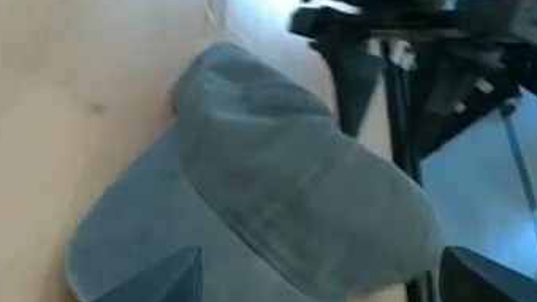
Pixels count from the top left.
**How far do the arm's fingertips sit from the grey cap at (255, 230)? Use centimetres.**
Close to 14.2 centimetres.

